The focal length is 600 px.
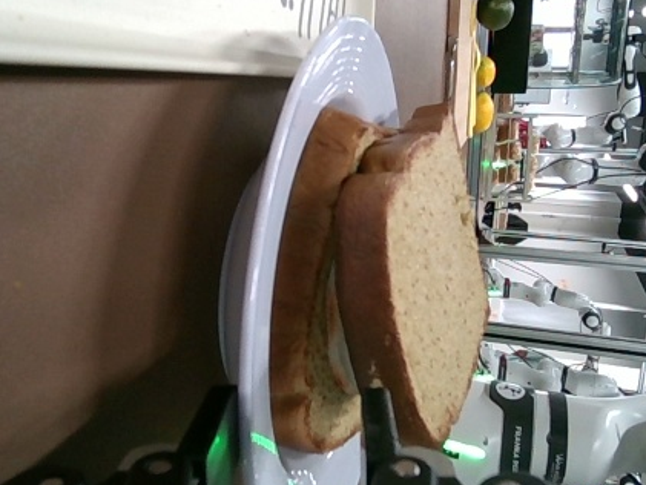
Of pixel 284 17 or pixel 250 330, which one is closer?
pixel 250 330

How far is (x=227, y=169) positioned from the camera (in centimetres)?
20.7

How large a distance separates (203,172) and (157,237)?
31 mm

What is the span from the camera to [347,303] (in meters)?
0.19

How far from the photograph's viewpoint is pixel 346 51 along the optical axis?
0.22 metres

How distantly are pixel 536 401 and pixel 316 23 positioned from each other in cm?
61.2

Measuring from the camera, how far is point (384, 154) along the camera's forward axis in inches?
8.46

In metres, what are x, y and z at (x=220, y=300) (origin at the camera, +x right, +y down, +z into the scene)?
(-0.035, 0.019, 0.204)

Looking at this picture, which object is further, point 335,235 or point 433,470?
point 335,235

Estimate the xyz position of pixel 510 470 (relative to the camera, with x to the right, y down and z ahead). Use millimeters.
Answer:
(224, 273, 718)

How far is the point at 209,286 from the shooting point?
0.665 ft

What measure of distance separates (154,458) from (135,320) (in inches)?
1.87

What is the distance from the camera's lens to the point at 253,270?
15.3 centimetres

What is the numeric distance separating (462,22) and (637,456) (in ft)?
2.03

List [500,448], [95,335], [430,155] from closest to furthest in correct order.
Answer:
[95,335], [430,155], [500,448]

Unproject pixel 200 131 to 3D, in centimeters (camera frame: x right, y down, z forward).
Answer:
(-3.8, -3.5, 18.6)

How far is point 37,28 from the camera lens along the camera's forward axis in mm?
116

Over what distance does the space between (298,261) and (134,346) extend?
2.66 inches

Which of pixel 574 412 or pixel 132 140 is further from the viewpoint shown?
pixel 574 412

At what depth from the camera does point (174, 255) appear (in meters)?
0.18

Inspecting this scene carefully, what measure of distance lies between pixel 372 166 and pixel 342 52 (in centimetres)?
4.4

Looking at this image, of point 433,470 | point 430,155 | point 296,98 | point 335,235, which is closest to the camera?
point 433,470

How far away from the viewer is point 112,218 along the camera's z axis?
150 mm
